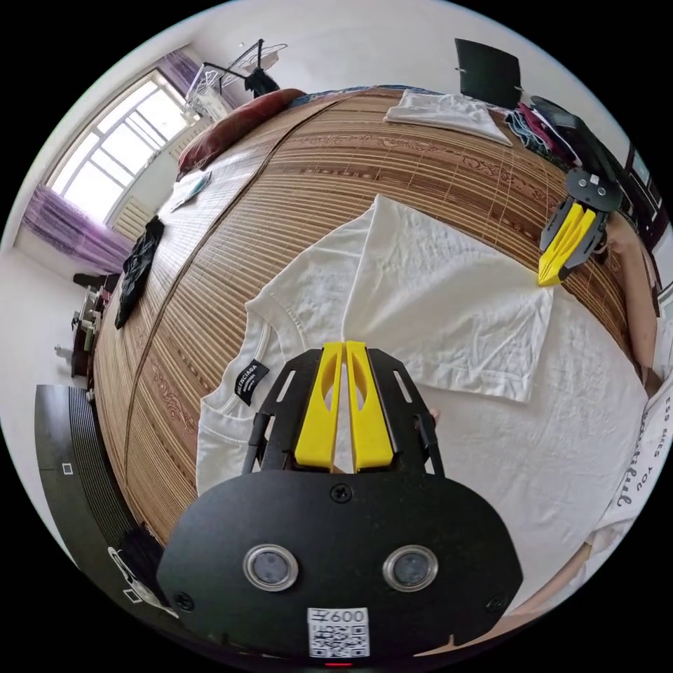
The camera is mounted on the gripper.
How far is the surface at (422,272) from me, looking through this camera, in centimeters? -> 26.8
Estimate the real-world distance between the surface at (209,406) and the surface at (456,393). I need it in centimeters. -> 39.5
What distance separates the surface at (382,177) from the camera, in centimeters? -> 31.5
Determine whether the surface at (390,339) is positioned farther from the camera than the surface at (198,268). -> No
